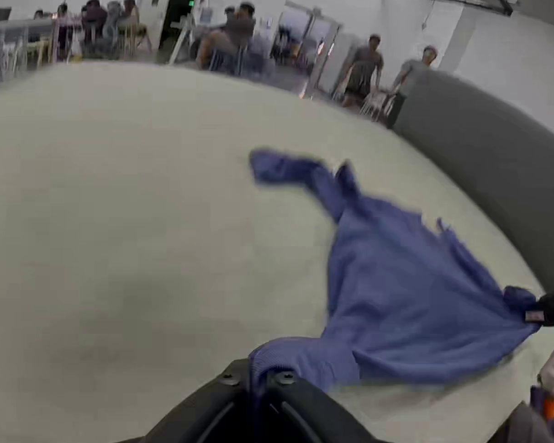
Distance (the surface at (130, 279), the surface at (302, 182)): 31.2 centimeters.
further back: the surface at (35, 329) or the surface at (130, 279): The surface at (130, 279).
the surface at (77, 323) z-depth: 14.5 centimeters.
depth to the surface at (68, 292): 15.9 centimeters.
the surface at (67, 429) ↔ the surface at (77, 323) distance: 8.1 centimeters.
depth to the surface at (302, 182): 43.2 centimeters.
